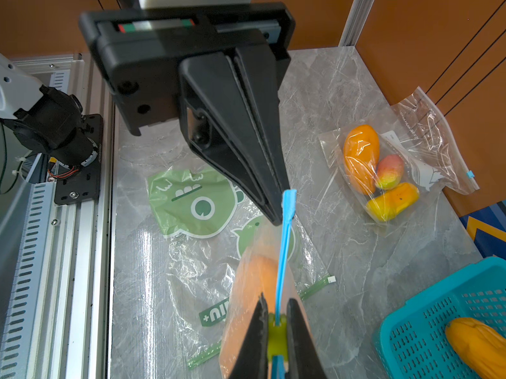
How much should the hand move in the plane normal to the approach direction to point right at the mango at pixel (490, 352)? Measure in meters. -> right 0.316, down 0.263
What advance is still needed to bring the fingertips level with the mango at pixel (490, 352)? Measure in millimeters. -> 126
